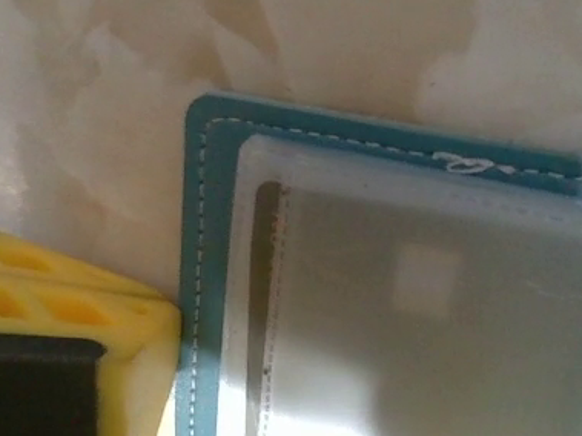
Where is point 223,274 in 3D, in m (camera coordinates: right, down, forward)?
(-0.011, 0.009, 0.101)

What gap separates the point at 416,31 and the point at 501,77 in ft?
0.04

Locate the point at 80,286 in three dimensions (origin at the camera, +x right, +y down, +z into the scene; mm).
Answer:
(-34, 11, 97)

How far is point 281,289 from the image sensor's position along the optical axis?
96mm

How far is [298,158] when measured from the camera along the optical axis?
0.297 ft

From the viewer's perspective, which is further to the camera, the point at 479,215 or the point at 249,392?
the point at 249,392

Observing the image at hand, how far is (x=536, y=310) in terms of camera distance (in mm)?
84

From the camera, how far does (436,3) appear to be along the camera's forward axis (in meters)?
0.08

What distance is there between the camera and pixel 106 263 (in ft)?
0.38

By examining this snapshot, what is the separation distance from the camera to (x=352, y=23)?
0.09 metres

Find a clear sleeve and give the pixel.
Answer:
(251, 333)

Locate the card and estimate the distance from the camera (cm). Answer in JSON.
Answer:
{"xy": [464, 317], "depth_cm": 8.7}

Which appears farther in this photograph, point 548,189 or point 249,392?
point 249,392

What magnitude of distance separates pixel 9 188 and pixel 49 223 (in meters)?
0.01

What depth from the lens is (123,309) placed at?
0.310ft

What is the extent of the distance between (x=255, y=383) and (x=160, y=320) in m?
0.02

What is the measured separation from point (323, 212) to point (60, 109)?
0.172 feet

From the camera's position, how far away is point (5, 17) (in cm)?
10.5
